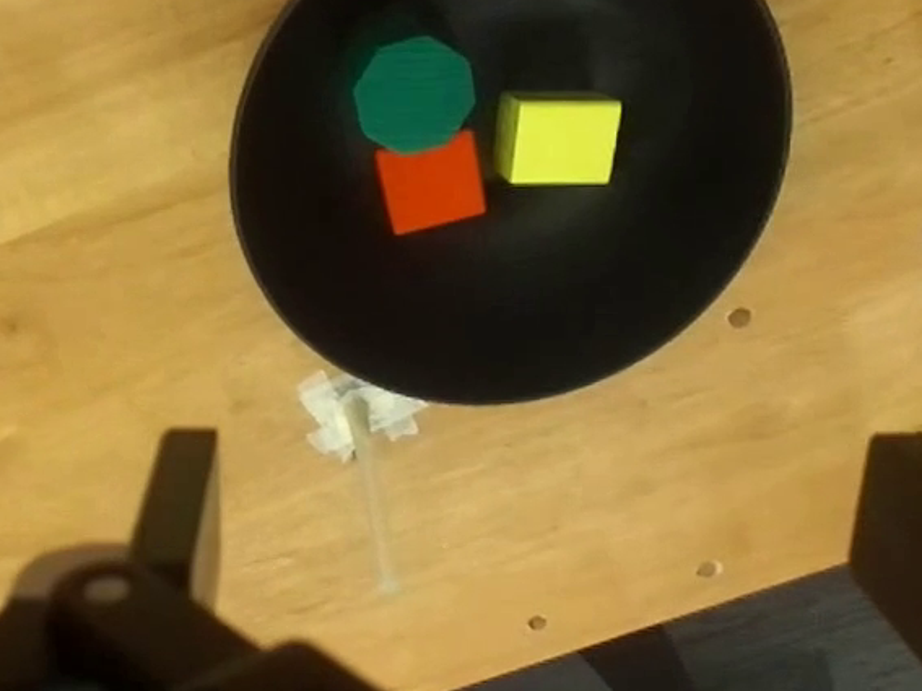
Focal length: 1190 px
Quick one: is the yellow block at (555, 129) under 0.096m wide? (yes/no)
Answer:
Yes.
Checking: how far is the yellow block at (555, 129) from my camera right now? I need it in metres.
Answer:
0.395m.
